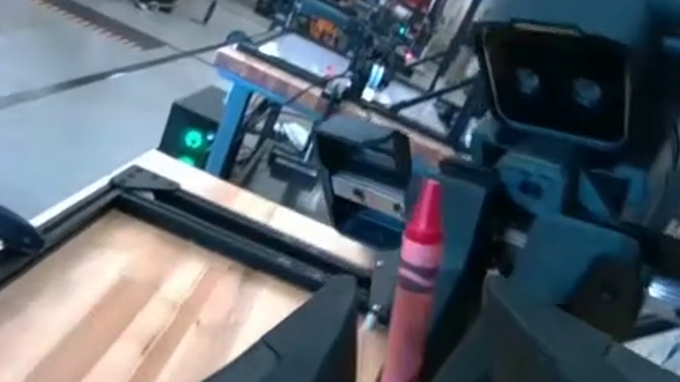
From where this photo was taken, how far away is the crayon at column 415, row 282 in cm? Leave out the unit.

11.1

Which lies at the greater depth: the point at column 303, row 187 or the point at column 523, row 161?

point at column 303, row 187

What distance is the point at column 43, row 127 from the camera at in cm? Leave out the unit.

263.8

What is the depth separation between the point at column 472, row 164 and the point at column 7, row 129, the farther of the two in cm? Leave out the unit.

231.5

